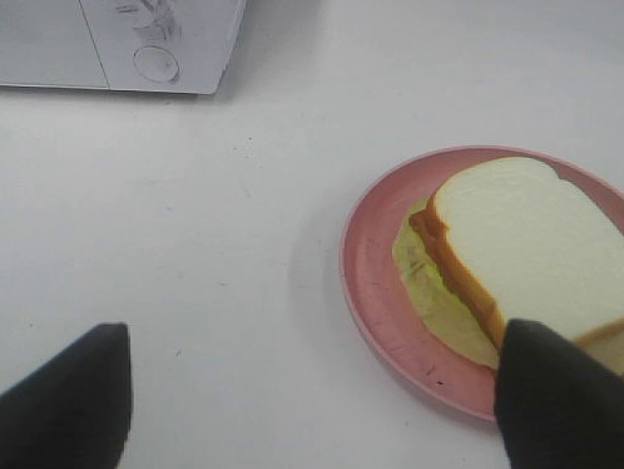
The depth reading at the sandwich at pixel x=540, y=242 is 37.4 centimeters.
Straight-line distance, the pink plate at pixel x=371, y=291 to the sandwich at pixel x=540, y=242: 10.7 centimeters.
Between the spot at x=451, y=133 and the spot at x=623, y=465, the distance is 45.2 centimeters.
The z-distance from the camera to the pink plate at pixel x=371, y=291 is 40.4 centimeters.
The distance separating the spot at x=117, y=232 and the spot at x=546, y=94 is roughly 37.4 centimeters.
